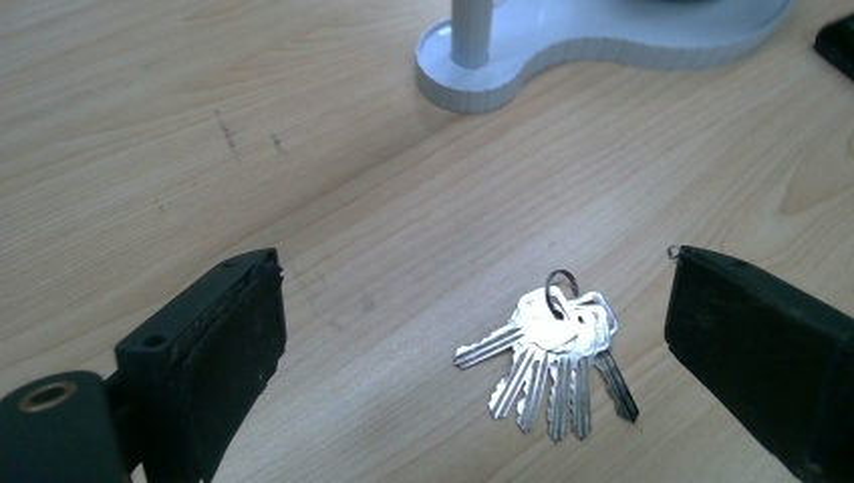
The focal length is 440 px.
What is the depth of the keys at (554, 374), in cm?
18.1
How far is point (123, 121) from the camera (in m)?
0.231
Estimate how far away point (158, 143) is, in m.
0.224
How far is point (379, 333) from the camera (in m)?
0.182
